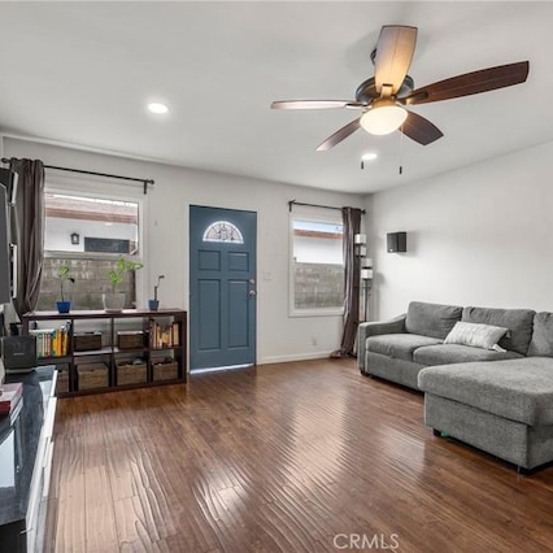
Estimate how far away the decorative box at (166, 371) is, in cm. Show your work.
Endpoints: (152, 370), (179, 370)
True size ~ 30.9 cm
Apparent size = 179 - 152 = 27 px
Focal length ~ 340 px
Distance from the camera = focal length * true size / apparent size = 340 * 30.9 / 27 = 389.1 cm
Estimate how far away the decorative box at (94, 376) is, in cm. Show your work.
Endpoints: (77, 376), (109, 376)
True size ~ 32.2 cm
Apparent size = 109 - 77 = 32 px
Distance from the camera = focal length * true size / apparent size = 340 * 32.2 / 32 = 342.1 cm
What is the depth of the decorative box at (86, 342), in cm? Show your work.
Endpoints: (73, 342), (102, 340)
True size ~ 29.6 cm
Apparent size = sqrt((102 - 73)**2 + (342 - 340)**2) = 29 px
Distance from the camera = focal length * true size / apparent size = 340 * 29.6 / 29 = 347.0 cm
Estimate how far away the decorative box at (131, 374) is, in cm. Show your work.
Endpoints: (116, 374), (147, 374)
True size ~ 32.7 cm
Apparent size = 147 - 116 = 31 px
Distance from the camera = focal length * true size / apparent size = 340 * 32.7 / 31 = 358.6 cm
